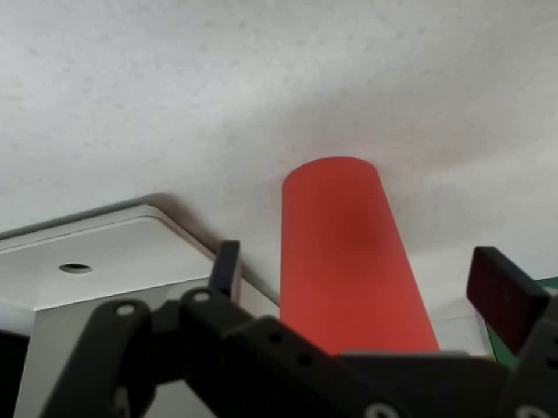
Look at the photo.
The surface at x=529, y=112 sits 218 mm from the camera.
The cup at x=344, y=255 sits 196 mm from the camera.
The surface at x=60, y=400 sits 79 mm from the camera.
